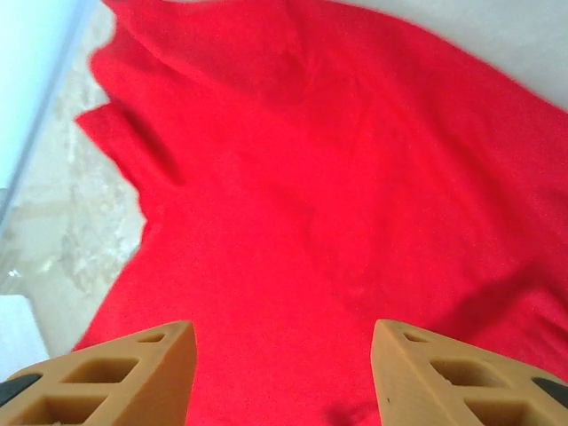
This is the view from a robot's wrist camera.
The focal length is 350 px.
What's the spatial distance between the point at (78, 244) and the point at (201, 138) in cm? 24.9
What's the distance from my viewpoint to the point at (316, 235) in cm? 21.3
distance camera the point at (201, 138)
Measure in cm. 25.9
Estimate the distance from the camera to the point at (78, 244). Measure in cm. 40.6
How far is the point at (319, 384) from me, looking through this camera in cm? 22.9
